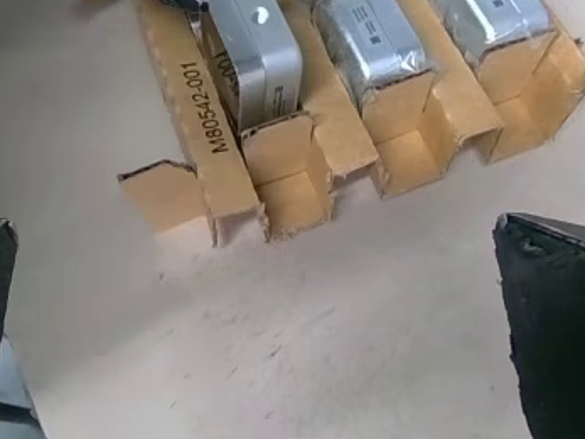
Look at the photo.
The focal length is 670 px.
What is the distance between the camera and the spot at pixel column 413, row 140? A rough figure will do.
10 inches
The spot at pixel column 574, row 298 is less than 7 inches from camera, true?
yes
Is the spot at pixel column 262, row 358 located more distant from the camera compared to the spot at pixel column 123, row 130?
no
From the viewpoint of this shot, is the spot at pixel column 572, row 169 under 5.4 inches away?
no
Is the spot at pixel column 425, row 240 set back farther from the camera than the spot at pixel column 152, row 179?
yes
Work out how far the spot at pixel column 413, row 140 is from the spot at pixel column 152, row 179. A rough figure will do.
4 inches
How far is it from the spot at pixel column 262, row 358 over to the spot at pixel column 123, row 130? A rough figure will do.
5 inches
